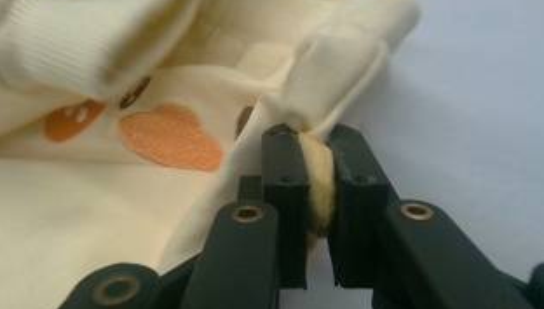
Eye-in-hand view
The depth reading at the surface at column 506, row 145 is 135 millimeters.
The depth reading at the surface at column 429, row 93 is 154 millimeters.
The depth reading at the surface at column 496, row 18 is 174 millimeters.
